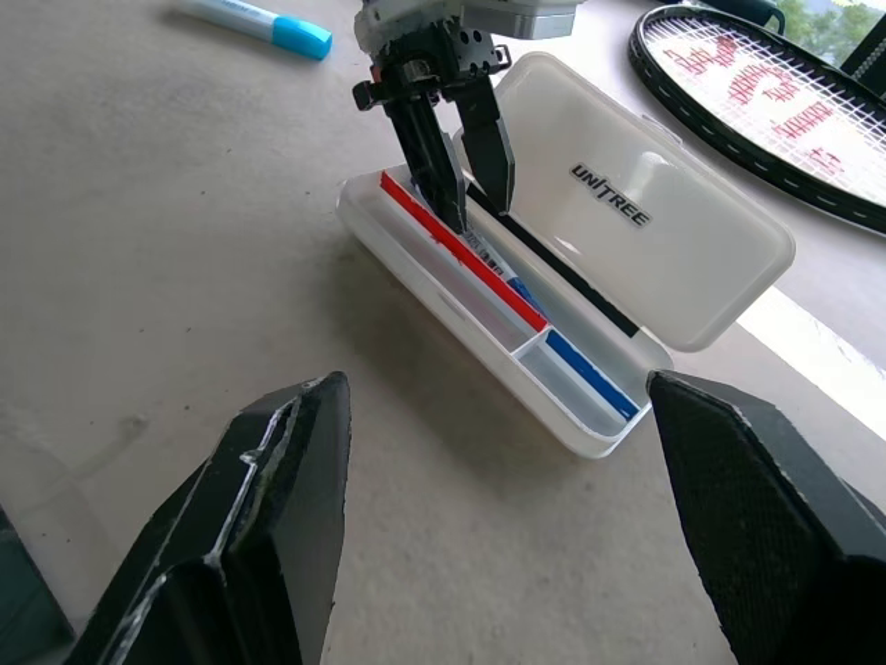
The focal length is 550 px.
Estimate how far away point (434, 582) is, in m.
0.206
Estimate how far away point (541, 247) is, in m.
0.308
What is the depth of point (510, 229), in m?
0.312
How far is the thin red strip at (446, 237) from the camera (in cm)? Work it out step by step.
Actual size ~ 12.2 cm
Endpoints: (380, 176), (542, 327)
Size in pixels = sqrt((542 - 380)**2 + (327 - 176)**2) = 221 px
Distance from the camera = focal length * actual size / size in pixels = 550 * 12.2 / 221 = 30.4 cm
